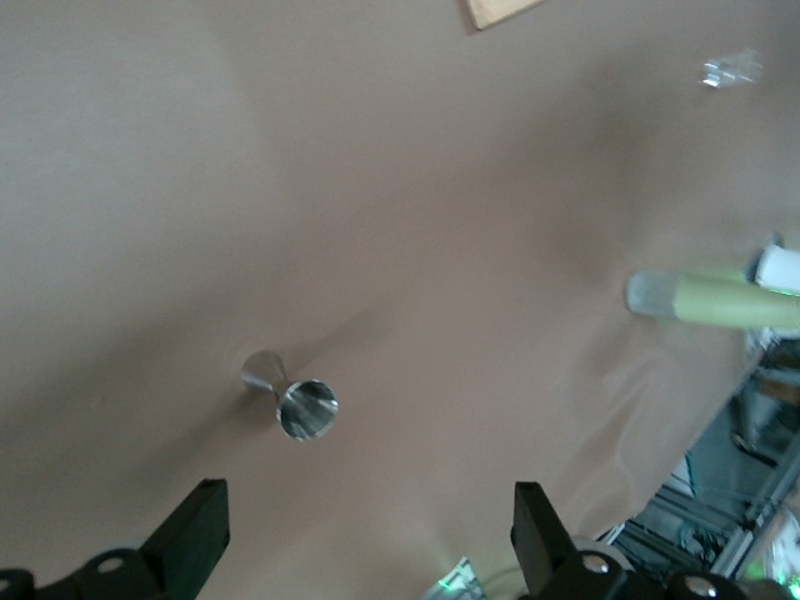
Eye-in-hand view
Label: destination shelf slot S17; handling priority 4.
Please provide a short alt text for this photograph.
A robot gripper hovers over a pale surface holding a shiny metal jigger, with a pale green cylinder at the right.

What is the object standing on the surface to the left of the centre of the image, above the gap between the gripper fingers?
A metal double-ended jigger

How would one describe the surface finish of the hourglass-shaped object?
Shiny, reflective metal

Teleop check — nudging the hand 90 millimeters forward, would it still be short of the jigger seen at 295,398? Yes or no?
Yes

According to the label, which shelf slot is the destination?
Slot S17

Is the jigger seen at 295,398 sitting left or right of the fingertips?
Left

